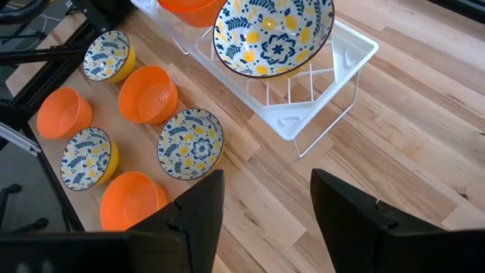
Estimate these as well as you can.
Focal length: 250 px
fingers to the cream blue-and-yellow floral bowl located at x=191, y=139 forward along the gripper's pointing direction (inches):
12.6
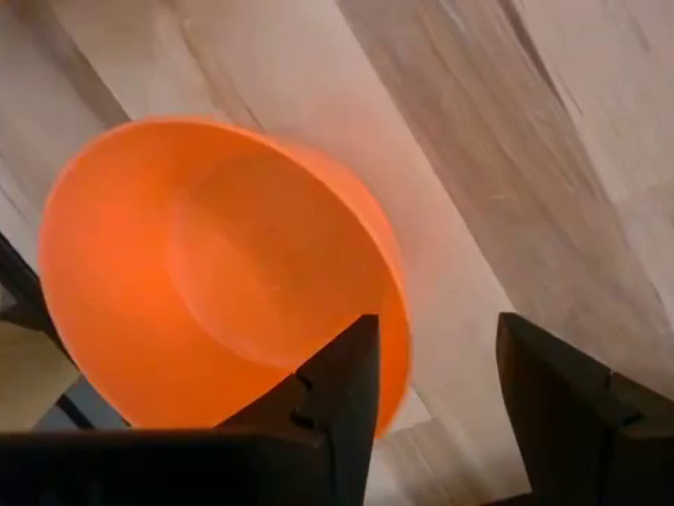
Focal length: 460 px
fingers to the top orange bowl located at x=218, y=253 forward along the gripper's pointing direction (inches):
2.7
